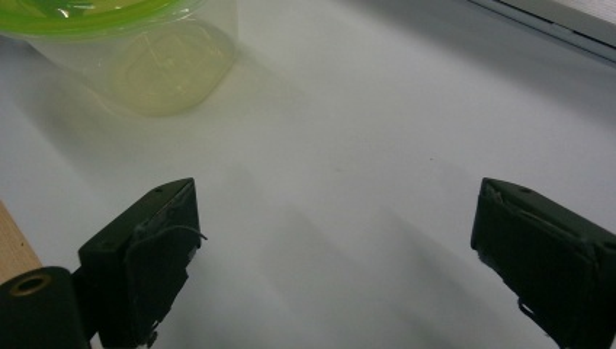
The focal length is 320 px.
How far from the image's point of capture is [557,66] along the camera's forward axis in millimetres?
160

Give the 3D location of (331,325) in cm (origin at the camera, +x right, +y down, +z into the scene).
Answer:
(0.9, 5.3, 11.1)

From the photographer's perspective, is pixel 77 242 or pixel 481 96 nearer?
pixel 77 242

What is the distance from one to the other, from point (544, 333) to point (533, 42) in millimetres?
144

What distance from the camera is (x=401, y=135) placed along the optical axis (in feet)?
0.476

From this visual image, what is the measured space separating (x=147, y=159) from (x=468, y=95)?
157mm

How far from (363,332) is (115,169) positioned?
0.419 feet

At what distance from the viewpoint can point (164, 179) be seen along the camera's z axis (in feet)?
0.464

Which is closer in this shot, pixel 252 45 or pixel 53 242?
pixel 53 242

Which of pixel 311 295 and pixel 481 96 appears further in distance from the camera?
pixel 481 96

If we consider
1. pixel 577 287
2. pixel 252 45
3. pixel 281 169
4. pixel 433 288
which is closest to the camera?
pixel 577 287

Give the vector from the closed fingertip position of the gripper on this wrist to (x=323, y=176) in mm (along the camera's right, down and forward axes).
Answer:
(-2, -5, 25)

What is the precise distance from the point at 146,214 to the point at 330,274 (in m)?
0.072

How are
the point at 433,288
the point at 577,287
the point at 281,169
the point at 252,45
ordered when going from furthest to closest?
the point at 252,45, the point at 281,169, the point at 433,288, the point at 577,287

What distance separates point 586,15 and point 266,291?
19.6 cm

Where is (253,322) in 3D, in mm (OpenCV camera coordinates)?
(-19, 53, 112)

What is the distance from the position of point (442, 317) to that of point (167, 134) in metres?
0.141

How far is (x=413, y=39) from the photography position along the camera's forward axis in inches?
6.82

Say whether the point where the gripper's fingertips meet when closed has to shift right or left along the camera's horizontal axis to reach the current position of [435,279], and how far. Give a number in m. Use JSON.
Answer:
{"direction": "right", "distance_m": 0.038}

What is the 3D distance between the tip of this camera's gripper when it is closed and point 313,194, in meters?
0.023

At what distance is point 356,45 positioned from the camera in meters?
0.174

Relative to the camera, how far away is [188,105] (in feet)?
0.527

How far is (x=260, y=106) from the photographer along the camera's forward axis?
157 millimetres

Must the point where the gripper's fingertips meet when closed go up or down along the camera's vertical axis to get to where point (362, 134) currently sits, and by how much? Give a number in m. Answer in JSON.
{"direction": "up", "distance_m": 0.025}

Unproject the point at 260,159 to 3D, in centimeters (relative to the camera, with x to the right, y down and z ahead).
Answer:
(-2.1, -0.7, 14.3)

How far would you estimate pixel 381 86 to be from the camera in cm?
15.9

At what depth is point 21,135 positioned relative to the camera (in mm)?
157
